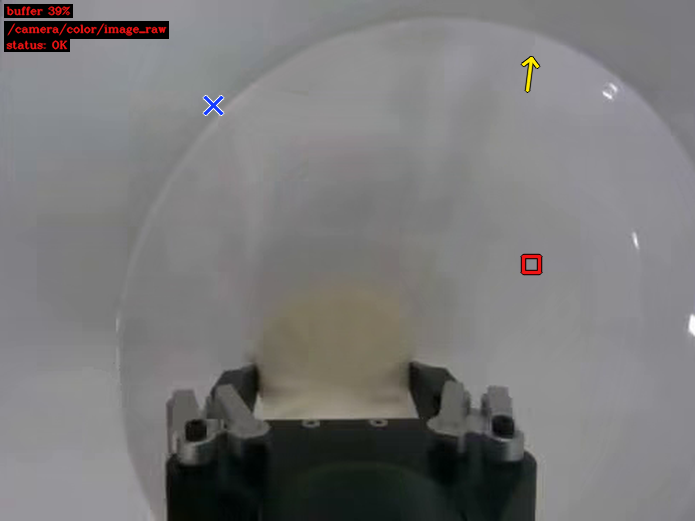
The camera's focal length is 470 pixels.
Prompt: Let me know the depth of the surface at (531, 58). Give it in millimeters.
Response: 226 millimeters

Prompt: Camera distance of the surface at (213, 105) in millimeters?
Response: 219 millimeters

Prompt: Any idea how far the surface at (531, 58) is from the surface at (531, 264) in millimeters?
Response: 101 millimeters

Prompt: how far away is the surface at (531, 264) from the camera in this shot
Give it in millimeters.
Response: 254 millimeters

